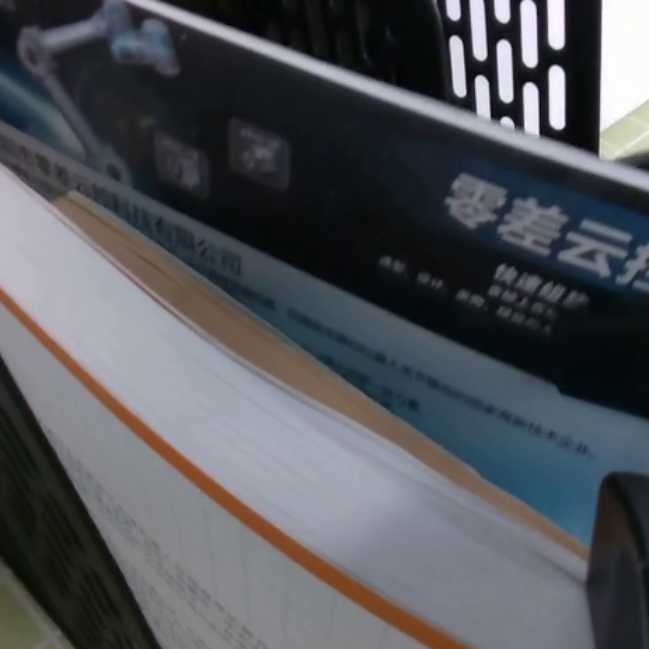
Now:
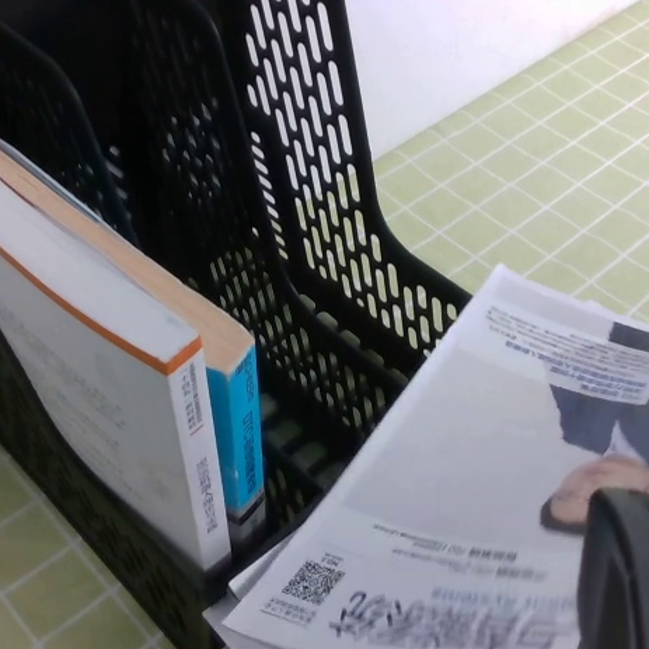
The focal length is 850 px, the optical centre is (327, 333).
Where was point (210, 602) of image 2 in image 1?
out of view
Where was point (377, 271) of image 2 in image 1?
hidden
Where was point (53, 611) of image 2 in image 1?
out of view
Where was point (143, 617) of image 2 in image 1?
out of view
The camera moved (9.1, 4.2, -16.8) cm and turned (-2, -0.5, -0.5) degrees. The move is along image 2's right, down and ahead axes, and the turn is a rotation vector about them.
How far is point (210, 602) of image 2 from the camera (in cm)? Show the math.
In image 1: out of view, so can't triangulate
Depth ≈ 40.4 cm
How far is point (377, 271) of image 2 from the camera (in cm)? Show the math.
In image 1: hidden, so can't triangulate
Depth ≈ 58.2 cm
